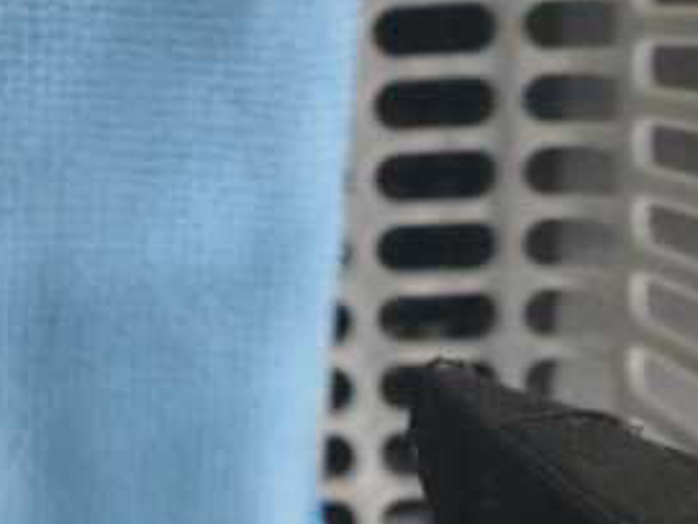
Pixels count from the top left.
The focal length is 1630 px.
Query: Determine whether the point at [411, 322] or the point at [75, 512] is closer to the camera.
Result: The point at [75, 512].
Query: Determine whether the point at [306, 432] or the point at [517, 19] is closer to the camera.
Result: The point at [306, 432].
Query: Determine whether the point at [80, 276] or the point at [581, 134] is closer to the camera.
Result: The point at [80, 276].
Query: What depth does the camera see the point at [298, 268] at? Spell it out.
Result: Twenty centimetres.
